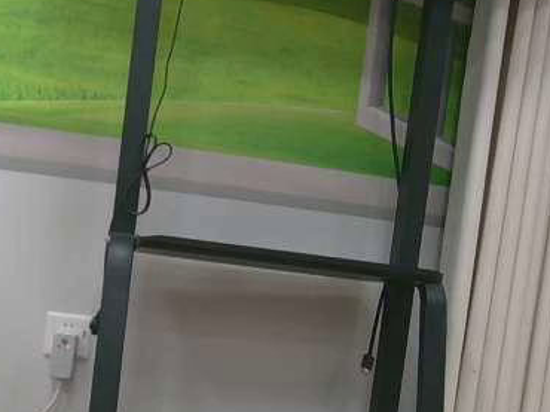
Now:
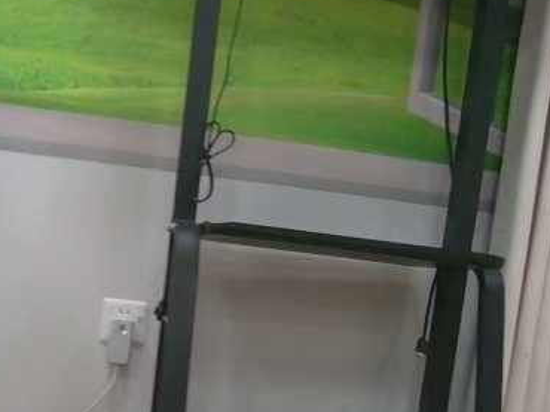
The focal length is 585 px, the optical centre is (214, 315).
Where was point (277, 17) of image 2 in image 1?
[223, 30]
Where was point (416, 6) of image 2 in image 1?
[364, 21]
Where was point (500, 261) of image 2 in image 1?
[441, 276]
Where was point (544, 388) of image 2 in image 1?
[492, 405]
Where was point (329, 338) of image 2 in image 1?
[278, 353]
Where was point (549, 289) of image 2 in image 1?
[496, 304]
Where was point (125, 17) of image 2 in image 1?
[69, 29]
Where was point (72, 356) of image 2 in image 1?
[14, 370]
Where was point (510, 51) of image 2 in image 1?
[458, 65]
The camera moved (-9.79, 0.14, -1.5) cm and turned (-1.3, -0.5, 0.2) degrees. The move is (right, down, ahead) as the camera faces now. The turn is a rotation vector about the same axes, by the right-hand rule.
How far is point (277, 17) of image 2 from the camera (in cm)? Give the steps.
Same point in image 1: (223, 30)
Lens distortion: small
With the camera's turn undone = (223, 30) rotated by (1.3, 0.5, -0.2) degrees = (227, 13)
Disparity in x = 227 - 277 = -50 px
Pixels from centre = 227 - 214 = 13 px
Depth = (focal length · move right - pixels from centre · move ahead) / disparity = (585 · (-9.79) - 13 · (-1.5)) / (-50) = (-5727.15 - (-19.5)) / (-50) = -5707.65 / (-50) = 114.2 cm
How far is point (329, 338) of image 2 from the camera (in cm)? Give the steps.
Same point in image 1: (278, 353)
Lens distortion: small
With the camera's turn undone = (278, 353) rotated by (1.3, 0.5, -0.2) degrees = (283, 339)
Disparity in x = 283 - 329 = -46 px
Pixels from centre = 283 - 214 = 69 px
Depth = (focal length · move right - pixels from centre · move ahead) / disparity = (585 · (-9.79) - 69 · (-1.5)) / (-46) = (-5727.15 - (-103.5)) / (-46) = -5623.65 / (-46) = 122.3 cm
